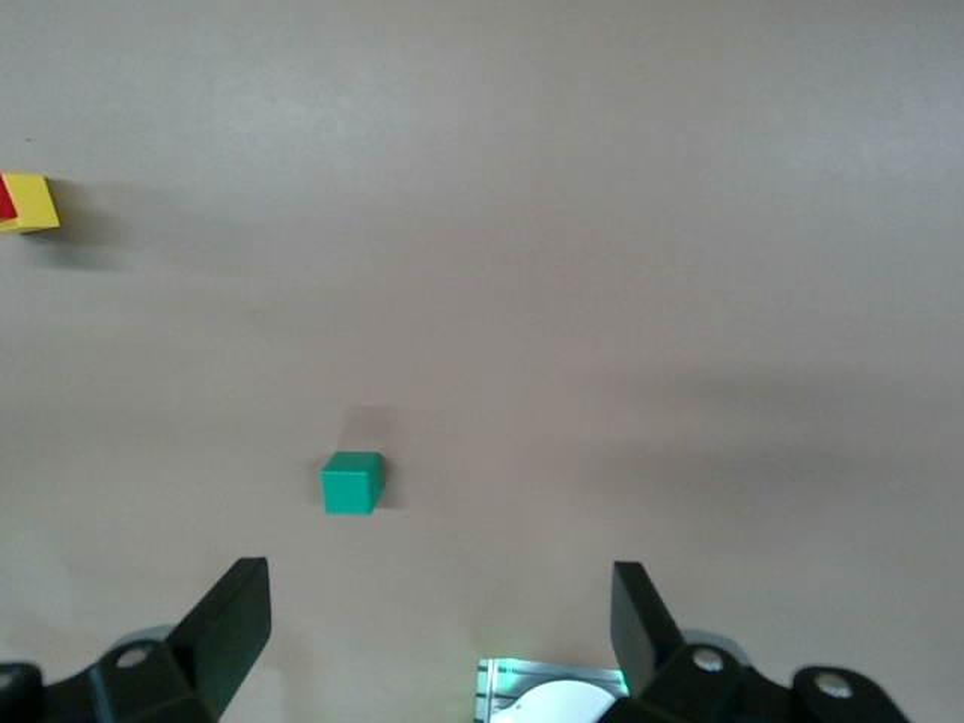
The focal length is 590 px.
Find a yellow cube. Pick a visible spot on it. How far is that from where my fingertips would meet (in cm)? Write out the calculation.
Where the fingertips would meet: at (447, 576), depth: about 16.4 cm
Yellow cube: at (38, 204), depth: about 55.9 cm
Forward = object depth - fingertip depth = 55.9 - 16.4 = 39.5 cm
Right of the fingertips: about -42.2 cm
Down from the fingertips: about -21.4 cm
Total distance = sqrt(forward^2 + right^2 + down^2) = sqrt(39.5^2 + (-42.2)^2 + (-21.4)^2) = 61.6 cm
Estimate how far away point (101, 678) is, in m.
0.101
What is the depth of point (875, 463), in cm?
59.7
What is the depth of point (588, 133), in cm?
53.1
